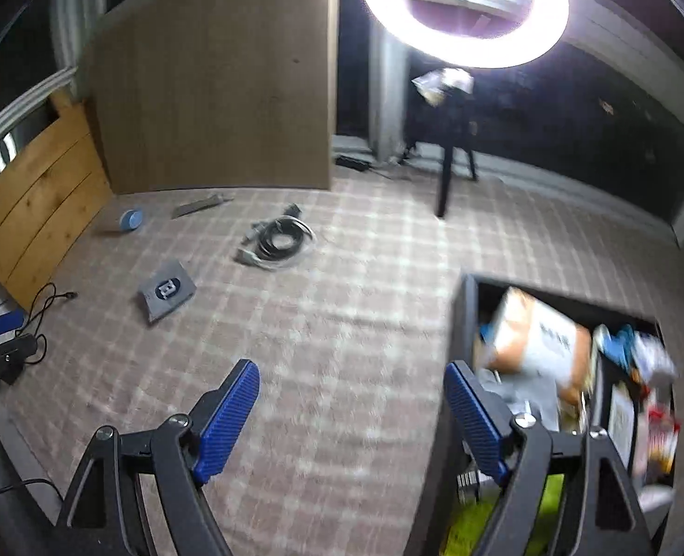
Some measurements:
**Would point (406, 215) be more than 20 cm from the camera in this shot?**
yes

**Estimate depth: point (582, 392).**
18.0 cm

**Length of the straight line joining point (331, 99) and point (485, 288)?**
33.3 cm

**What's the distance from my viewpoint to point (331, 99)?**
36.2 cm

**How far from the camera would you say point (123, 239) is?**
41.3 cm

**Tell me the distance from the viewpoint to point (270, 384).**
25.7 cm

